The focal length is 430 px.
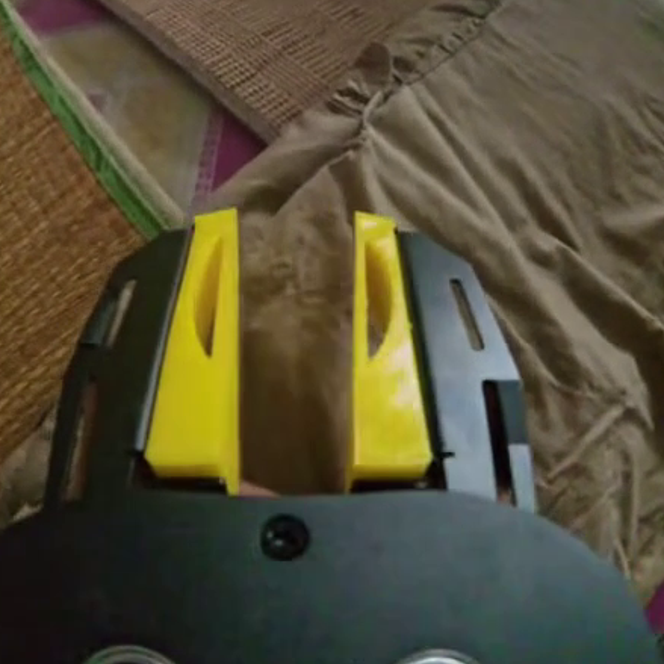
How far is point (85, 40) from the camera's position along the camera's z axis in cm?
32.9

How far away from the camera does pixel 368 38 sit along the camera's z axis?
1.126 ft

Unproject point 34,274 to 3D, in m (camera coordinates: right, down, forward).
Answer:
(-0.210, -0.029, 0.258)

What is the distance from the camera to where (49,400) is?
0.801 feet

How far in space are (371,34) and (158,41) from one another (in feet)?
0.706

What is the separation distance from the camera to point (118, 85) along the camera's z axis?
0.316 m

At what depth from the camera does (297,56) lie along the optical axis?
33.3 cm

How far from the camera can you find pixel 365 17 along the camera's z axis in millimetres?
351

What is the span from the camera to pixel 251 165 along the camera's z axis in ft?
0.933

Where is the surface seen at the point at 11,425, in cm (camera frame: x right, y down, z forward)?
(-20.6, 7.5, 23.8)

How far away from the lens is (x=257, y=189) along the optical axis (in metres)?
0.278

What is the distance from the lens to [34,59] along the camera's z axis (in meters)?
0.298

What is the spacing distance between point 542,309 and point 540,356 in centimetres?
3.3

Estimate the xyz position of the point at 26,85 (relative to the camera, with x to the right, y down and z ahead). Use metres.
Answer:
(-0.291, -0.213, 0.291)

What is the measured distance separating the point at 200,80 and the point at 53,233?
18.4cm
